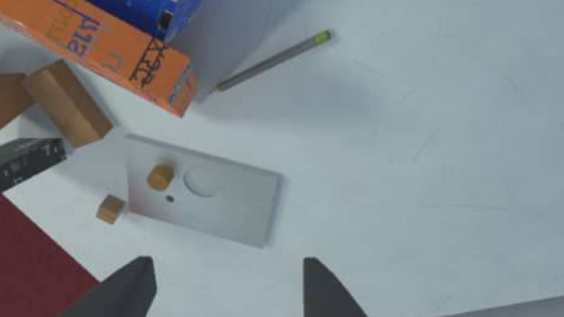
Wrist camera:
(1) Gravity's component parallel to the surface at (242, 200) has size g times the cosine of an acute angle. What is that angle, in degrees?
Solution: 90
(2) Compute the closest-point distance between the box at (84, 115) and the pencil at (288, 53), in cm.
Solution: 12.7
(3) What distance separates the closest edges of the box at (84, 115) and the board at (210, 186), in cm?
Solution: 1.7
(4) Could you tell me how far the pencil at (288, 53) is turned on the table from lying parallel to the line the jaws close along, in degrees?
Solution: 30
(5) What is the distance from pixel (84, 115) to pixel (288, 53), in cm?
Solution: 21.8
